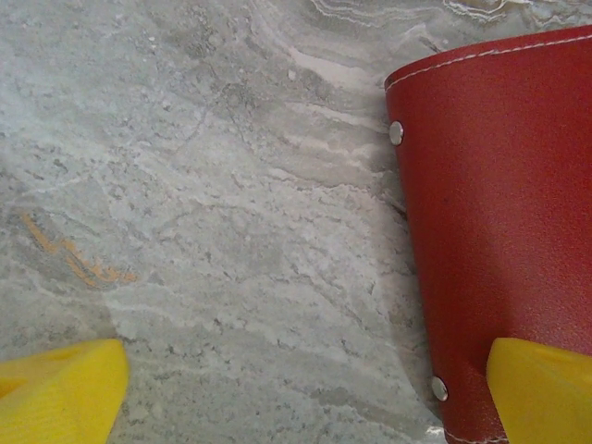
which direction should the robot hand go, and how much, to face the red card holder @ (490, 117) straight on
Reply in plain English. -> Jog 4.7 cm to the right and 5.6 cm up.
how far is the red card holder @ (490, 117) in front of gripper along the direction its pointing
Reply in plain English. -> About 2.6 cm along the axis.
